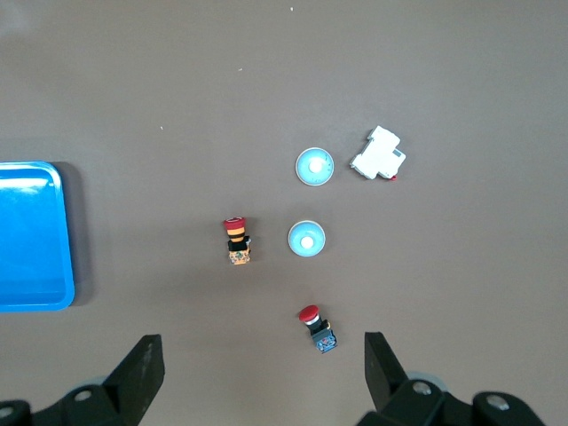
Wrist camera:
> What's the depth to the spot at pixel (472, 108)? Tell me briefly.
Looks like 56.9 cm.
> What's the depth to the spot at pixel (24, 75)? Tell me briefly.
Looks like 58.6 cm.
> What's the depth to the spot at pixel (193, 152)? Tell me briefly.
Looks like 59.4 cm.
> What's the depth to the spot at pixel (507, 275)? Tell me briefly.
Looks like 60.1 cm.
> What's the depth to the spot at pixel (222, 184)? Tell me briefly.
Looks like 59.9 cm.
